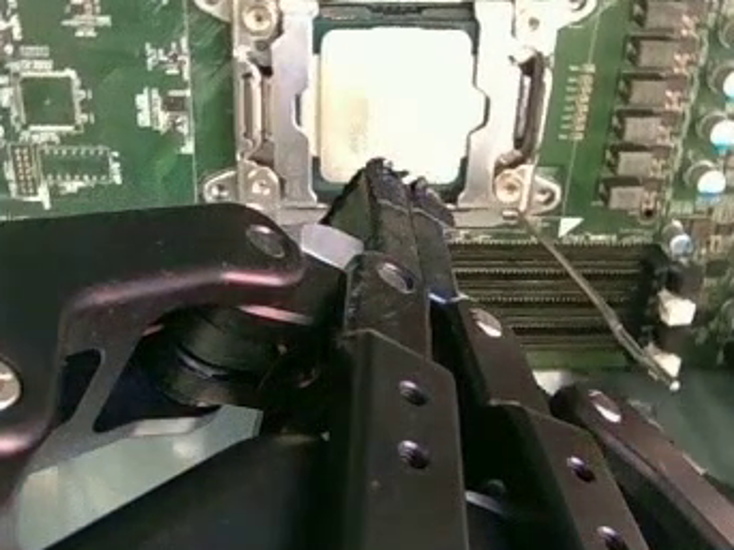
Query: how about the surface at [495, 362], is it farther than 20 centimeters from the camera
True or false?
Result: false
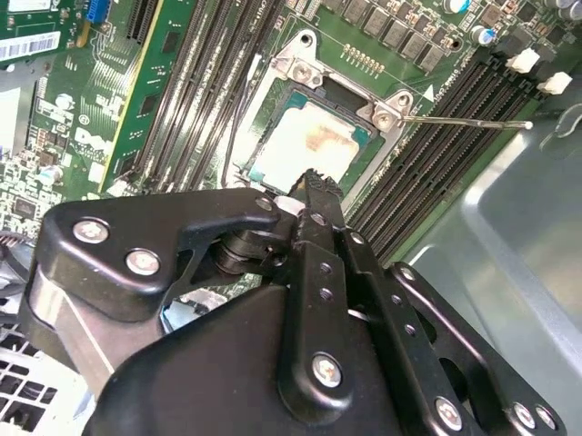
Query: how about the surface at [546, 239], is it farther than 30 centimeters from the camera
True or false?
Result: false
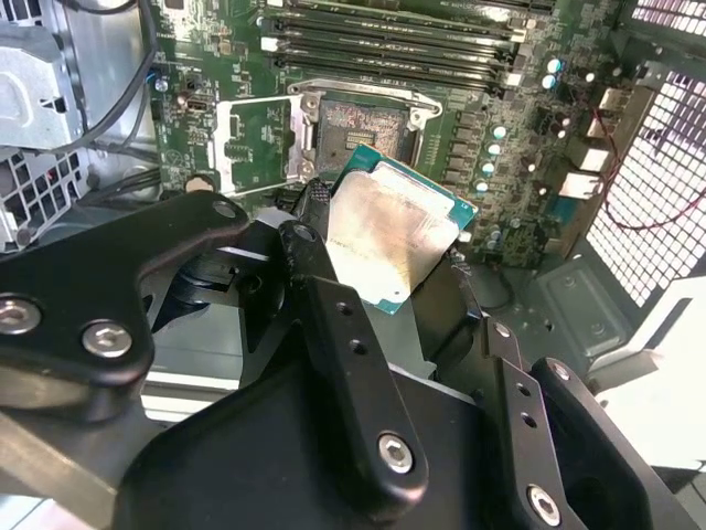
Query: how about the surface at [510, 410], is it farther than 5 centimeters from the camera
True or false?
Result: true
